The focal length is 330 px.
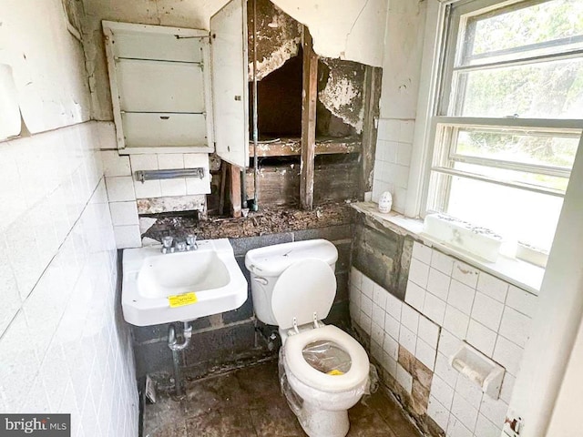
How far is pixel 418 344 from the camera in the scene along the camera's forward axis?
5.41ft

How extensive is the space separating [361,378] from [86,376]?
1114 mm

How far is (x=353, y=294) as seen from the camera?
2170mm

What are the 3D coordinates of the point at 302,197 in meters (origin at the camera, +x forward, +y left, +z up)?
(2.03, -0.07, 0.13)

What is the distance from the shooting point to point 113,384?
1.15 meters

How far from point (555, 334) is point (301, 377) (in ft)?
3.90

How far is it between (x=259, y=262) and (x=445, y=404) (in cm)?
110

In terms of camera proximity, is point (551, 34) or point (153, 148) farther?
point (153, 148)

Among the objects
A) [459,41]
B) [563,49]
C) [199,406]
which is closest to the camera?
[563,49]

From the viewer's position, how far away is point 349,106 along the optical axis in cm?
203

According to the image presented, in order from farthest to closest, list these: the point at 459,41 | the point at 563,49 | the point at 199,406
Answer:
1. the point at 199,406
2. the point at 459,41
3. the point at 563,49

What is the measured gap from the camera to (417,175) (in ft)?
5.65

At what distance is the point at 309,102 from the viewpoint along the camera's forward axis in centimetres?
184

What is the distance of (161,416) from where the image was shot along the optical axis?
1.74 metres

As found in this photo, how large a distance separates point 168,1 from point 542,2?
1.50 m

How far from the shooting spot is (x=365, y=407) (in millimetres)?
1839

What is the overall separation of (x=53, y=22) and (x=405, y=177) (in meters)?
1.59

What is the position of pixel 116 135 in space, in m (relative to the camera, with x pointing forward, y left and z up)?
(1.57, 0.83, 0.39)

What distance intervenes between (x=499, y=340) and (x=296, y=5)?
1.75 meters

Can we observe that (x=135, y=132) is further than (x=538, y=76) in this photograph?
Yes

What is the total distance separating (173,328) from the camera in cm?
172

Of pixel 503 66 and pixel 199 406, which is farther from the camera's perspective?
pixel 199 406

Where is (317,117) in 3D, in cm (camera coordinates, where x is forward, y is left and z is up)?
(222, -17, 67)
